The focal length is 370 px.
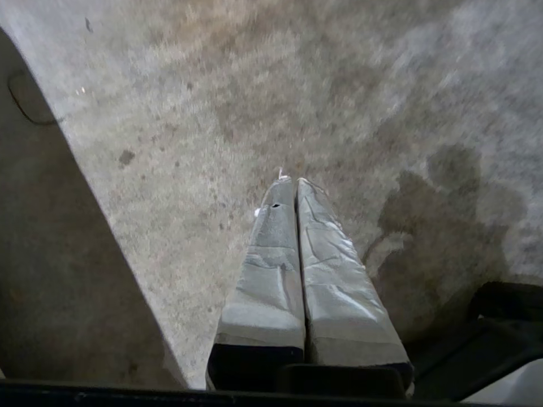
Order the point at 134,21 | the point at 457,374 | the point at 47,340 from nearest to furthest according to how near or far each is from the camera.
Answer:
the point at 457,374, the point at 134,21, the point at 47,340

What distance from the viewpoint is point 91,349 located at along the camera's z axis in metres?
0.553

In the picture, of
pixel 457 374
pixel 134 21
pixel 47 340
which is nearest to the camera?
pixel 457 374

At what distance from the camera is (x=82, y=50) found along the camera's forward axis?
512 millimetres

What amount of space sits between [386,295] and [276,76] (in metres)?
0.361

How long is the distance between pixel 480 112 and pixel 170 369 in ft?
1.964

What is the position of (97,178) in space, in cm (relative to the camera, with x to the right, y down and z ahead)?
(-25.8, -3.7, 52.9)

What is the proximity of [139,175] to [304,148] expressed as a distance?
243mm

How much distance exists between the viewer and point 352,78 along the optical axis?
1.702 ft

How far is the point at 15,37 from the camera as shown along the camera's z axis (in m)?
0.509

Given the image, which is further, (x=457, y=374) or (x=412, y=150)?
(x=412, y=150)

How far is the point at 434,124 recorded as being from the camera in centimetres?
52.6

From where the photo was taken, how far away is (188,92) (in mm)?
519

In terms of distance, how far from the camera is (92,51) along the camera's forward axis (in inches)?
20.16

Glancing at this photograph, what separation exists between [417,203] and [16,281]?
617mm

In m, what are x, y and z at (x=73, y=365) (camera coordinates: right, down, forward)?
(-0.312, 0.255, 0.555)

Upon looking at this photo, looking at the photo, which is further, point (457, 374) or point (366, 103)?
point (366, 103)

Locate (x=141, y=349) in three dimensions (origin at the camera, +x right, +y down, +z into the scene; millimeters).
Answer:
(-202, 228, 554)

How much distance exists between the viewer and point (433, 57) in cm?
51.7

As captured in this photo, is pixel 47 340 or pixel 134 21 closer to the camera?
pixel 134 21

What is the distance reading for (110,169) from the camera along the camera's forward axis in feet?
1.733

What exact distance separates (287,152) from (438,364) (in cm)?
32.0

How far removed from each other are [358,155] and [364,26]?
179 millimetres
